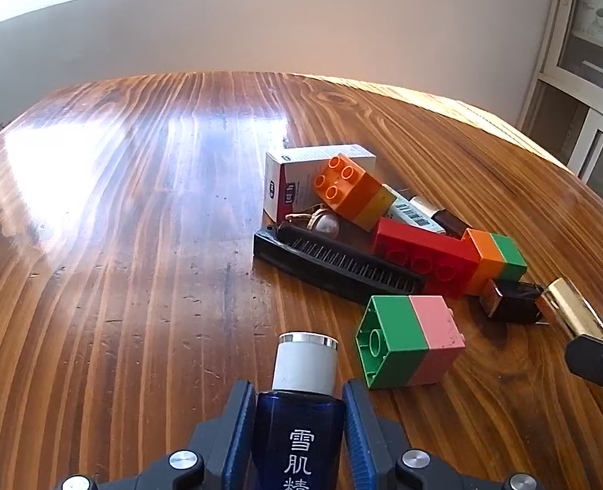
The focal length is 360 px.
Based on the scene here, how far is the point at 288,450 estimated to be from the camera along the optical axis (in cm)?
9.1

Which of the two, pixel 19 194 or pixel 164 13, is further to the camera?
pixel 164 13

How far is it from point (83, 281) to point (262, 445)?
157 millimetres

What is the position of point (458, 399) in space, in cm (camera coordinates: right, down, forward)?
(7.9, 7.4, 15.6)

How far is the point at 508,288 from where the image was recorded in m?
0.199

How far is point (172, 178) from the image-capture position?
290 millimetres

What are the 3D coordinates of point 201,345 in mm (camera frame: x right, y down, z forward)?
(-48, 47, 165)

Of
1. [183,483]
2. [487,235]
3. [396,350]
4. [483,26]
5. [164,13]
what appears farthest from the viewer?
[483,26]

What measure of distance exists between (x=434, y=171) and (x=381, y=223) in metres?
0.201

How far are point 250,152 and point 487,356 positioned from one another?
27.0 centimetres

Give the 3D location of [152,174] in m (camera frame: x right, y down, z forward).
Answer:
(-0.128, -0.064, 0.295)

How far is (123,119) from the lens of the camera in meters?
0.411

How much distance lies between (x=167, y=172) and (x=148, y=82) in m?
0.399

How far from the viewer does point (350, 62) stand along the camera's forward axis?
1179mm

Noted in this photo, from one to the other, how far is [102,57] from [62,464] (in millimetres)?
1297

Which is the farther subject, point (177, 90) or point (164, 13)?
point (164, 13)

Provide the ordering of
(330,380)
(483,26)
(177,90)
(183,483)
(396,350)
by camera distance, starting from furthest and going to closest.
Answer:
(483,26) > (177,90) > (396,350) > (330,380) > (183,483)

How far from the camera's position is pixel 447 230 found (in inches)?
9.77

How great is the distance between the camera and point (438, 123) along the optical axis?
0.545 m

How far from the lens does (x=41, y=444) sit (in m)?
0.109

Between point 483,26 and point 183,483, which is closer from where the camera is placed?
point 183,483

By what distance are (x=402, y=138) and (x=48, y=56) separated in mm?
1247

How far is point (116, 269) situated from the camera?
199 millimetres
